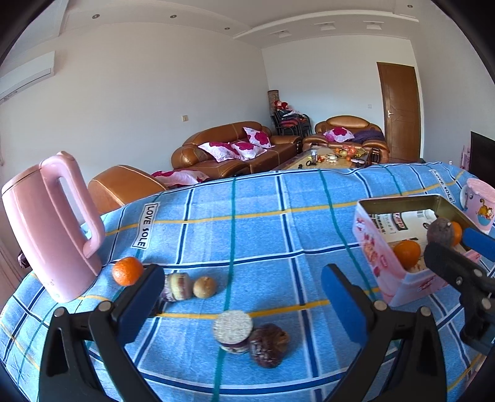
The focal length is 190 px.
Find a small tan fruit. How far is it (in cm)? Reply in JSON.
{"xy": [204, 287], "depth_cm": 18.9}
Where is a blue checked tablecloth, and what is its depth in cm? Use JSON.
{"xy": [263, 216], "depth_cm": 29.2}
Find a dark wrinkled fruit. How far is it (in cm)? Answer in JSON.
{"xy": [268, 345], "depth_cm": 11.1}
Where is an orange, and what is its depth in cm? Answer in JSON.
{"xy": [127, 271], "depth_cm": 20.8}
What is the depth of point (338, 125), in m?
3.07
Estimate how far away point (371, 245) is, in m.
0.18
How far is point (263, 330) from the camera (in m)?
0.12
